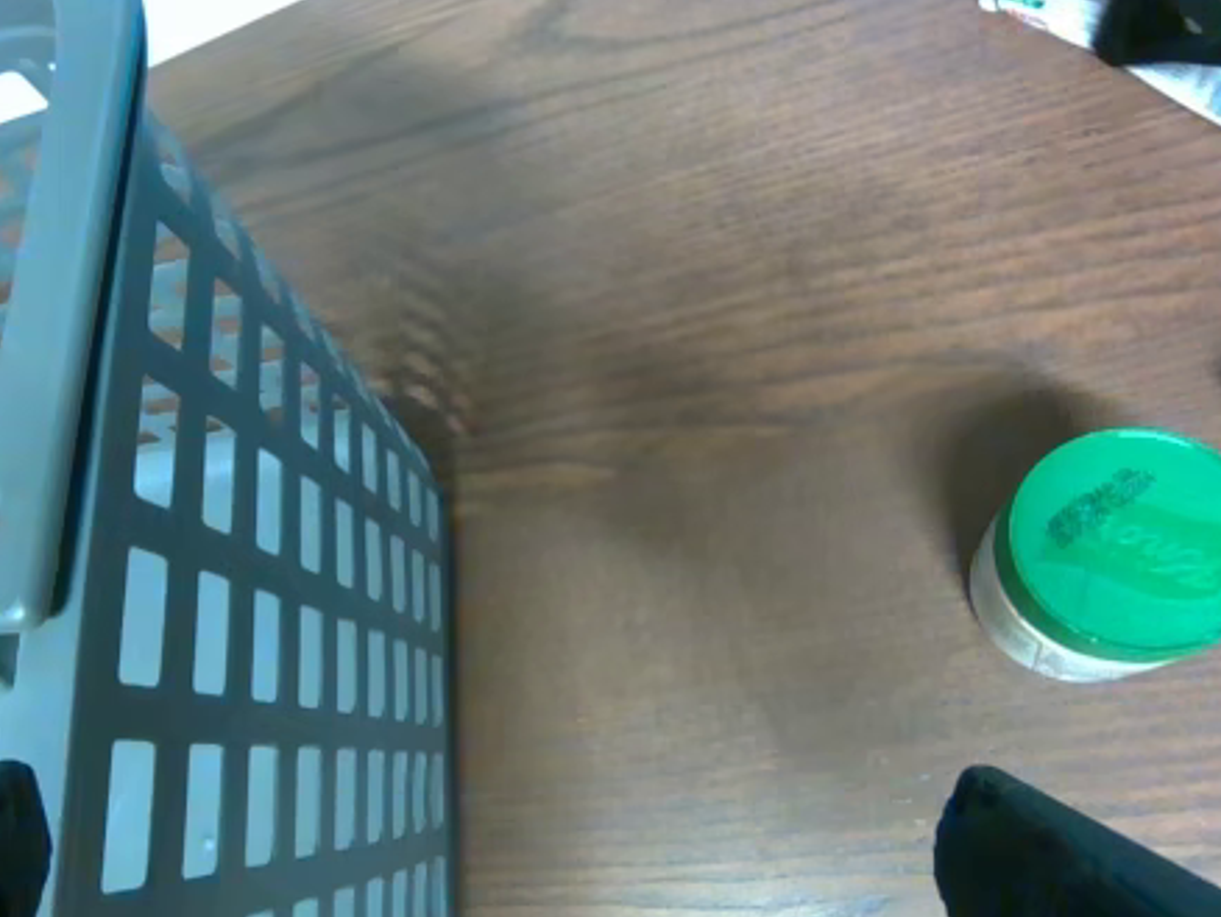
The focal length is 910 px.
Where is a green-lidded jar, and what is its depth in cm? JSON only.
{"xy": [1130, 553], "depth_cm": 25.1}
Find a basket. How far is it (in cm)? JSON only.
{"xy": [20, 508], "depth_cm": 13.0}
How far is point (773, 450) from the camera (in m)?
0.38
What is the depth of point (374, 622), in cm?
28.7
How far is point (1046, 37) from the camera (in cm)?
38.8
